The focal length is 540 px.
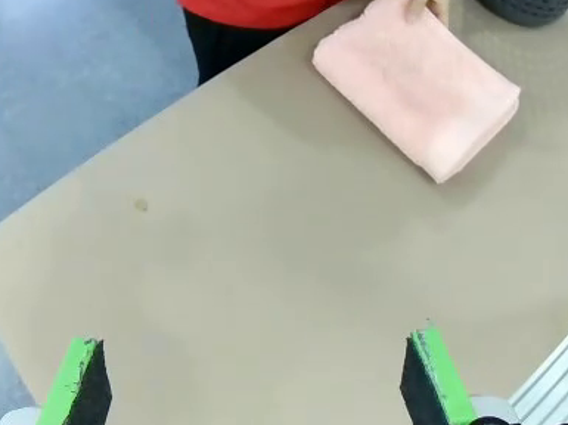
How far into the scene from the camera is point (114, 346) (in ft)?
2.051

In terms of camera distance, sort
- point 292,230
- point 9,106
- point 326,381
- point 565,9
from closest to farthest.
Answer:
1. point 326,381
2. point 292,230
3. point 565,9
4. point 9,106

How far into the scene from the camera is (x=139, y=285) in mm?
651

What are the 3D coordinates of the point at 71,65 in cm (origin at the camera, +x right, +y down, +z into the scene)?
(-76.3, -52.8, 177.5)

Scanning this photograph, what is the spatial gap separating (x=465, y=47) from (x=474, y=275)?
322mm

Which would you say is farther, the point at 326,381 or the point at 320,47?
the point at 320,47

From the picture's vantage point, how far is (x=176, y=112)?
28.86 inches

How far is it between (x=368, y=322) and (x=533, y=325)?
230mm

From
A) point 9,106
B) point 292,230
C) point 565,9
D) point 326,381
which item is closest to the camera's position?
point 326,381

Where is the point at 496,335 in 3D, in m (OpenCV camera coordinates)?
(0.278, 0.161, 0.651)

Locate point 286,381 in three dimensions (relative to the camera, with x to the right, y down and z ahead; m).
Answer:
(0.005, 0.203, 0.623)

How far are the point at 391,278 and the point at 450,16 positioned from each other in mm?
451

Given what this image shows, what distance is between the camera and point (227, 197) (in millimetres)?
695

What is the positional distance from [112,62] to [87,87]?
0.129 metres

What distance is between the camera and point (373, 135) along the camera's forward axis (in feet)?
2.412

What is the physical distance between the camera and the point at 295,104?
2.446 ft

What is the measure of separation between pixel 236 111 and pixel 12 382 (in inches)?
47.26

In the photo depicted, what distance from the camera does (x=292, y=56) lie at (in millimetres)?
771

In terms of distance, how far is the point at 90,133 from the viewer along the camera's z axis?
1.687 meters

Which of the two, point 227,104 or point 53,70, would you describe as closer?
point 227,104

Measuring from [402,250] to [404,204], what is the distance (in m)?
0.064

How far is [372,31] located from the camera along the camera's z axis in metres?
0.721

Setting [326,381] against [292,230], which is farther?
[292,230]
